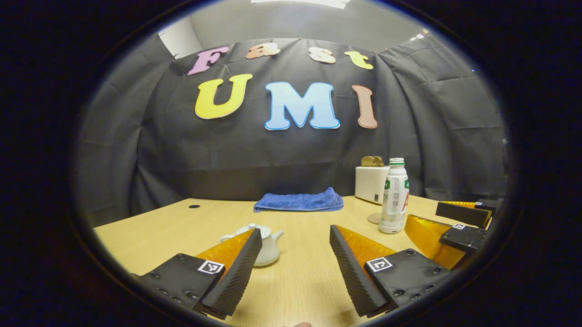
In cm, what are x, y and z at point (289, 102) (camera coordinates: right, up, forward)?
(-1.3, 39.4, 69.9)

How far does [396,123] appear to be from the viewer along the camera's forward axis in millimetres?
699

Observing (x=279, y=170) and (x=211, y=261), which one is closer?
(x=211, y=261)

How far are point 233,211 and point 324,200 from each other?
389 millimetres

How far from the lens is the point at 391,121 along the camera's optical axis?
2.334 ft

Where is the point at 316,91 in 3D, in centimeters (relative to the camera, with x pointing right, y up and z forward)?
(13.7, 48.2, 70.3)

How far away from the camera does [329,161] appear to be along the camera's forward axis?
2.334 feet

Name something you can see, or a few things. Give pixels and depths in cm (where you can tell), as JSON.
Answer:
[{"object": "coaster", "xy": [375, 218], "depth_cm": 39.3}, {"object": "table", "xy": [150, 227]}, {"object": "teapot", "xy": [264, 245]}]

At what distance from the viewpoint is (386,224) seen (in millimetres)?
281

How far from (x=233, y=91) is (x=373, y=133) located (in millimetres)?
856

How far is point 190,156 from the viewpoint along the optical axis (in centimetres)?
68.5

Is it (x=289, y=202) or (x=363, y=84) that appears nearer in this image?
(x=289, y=202)

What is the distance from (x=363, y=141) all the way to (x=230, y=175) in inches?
29.44

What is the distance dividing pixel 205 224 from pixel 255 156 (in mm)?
430

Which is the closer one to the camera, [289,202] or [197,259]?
[197,259]

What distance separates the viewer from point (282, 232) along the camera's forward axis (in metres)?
0.272

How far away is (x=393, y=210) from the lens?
267 millimetres

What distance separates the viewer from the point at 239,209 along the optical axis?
1.936 ft
